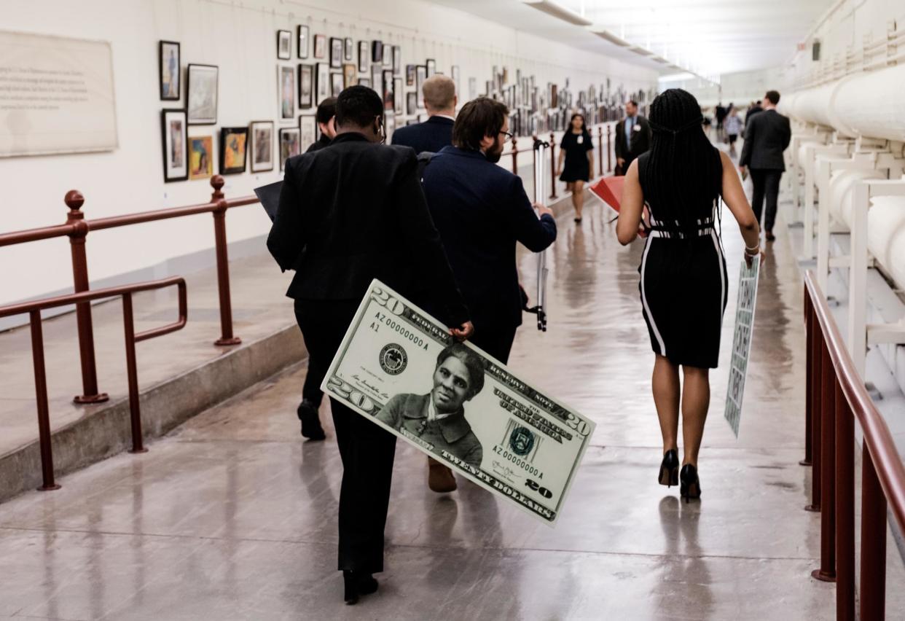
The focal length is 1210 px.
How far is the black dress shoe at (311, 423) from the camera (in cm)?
580.5
